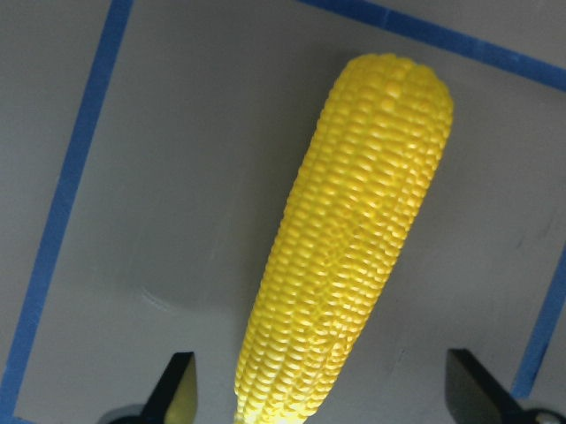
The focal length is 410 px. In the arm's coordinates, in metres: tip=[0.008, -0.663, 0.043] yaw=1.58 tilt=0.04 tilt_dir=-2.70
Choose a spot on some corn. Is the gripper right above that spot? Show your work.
Corn: at (374, 154)
Going straight down, the gripper lands at: (317, 360)
Offset right in the image ~ 0.021 m
Offset up in the image ~ 0.080 m
Image right, in the arm's axes = (cos(yaw), sin(yaw)) = (cos(1.58), sin(1.58)) = (-0.009, 1.000)
Image up, in the arm's axes = (-sin(yaw), cos(yaw)) = (-1.000, -0.009)
Move = offset right * image right + offset up * image up = 0.021 * (-0.009, 1.000) + 0.080 * (-1.000, -0.009) = (-0.080, 0.020) m
Target = tip + move = (0.008, -0.663) + (-0.080, 0.020) = (-0.072, -0.643) m
Distance to move = sqrt((-0.080)**2 + 0.020**2) = 0.082 m
Lined up (within 0.02 m)? 0.082 >= 0.02, so no
